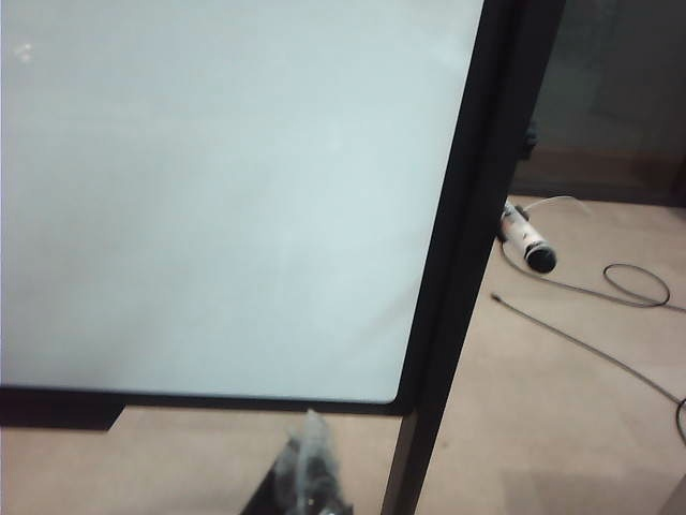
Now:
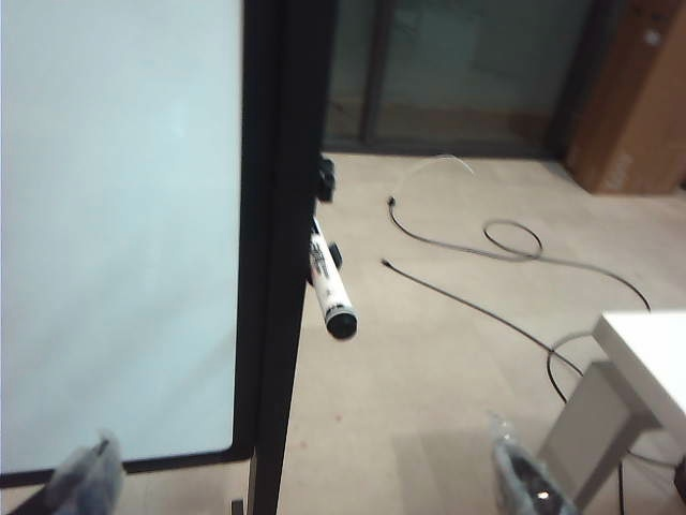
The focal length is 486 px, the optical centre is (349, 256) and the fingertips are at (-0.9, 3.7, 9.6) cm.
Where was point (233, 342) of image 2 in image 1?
[414, 290]
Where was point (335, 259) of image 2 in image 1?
[523, 215]
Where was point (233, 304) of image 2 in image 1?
[421, 253]
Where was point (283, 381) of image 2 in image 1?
[455, 333]
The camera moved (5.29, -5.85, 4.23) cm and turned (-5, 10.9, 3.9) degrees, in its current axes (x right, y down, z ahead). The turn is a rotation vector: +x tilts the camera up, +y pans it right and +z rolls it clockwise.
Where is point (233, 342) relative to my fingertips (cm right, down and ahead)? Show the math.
Same point in image 1: (414, 290)
Lens distortion: small
With the camera's turn undone = (414, 290) rotated by (5, -10.9, -3.9) degrees = (322, 246)
Parallax in y = 246 - 342 = -96 px
Pixels from centre = 246 - 256 = -10 px
Depth = (focal length × move down - pixels from centre × move ahead) / parallax = (486 × (-5.85) - (-10) × 4.23) / (-96) = (-2843.1 - (-42.3)) / (-96) = -2800.8 / (-96) = 29.2 cm
Right of the camera = (x - centre x) × depth / focal length = (233 - 349) × 29.2 / 486 = -7.0 cm
Down from the camera = (y - centre y) × depth / focal length = (342 - 256) × 29.2 / 486 = 5.2 cm
Offset = (right, down, depth) - fingertips = (-7.0, 5.2, 29.2) - (-0.9, 3.7, 9.6) = (-6.1, 1.5, 19.6) cm
If I closed now, would that point be between the fingertips? no
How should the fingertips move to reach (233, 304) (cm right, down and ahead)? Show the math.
Same point in image 1: (421, 253)
Lens distortion: small
With the camera's turn undone = (421, 253) rotated by (5, -10.9, -3.9) degrees = (326, 209)
Parallax in y = 209 - 304 = -95 px
Pixels from centre = 209 - 256 = -47 px
Depth = (focal length × move down - pixels from centre × move ahead) / parallax = (486 × (-5.85) - (-47) × 4.23) / (-95) = (-2843.1 - (-198.81)) / (-95) = -2644.29 / (-95) = 27.8 cm
Right of the camera = (x - centre x) × depth / focal length = (233 - 349) × 27.8 / 486 = -6.6 cm
Down from the camera = (y - centre y) × depth / focal length = (304 - 256) × 27.8 / 486 = 2.7 cm
Offset = (right, down, depth) - fingertips = (-6.6, 2.7, 27.8) - (-0.9, 3.7, 9.6) = (-5.7, -1.0, 18.2) cm
If I closed now, would that point be between the fingertips? no
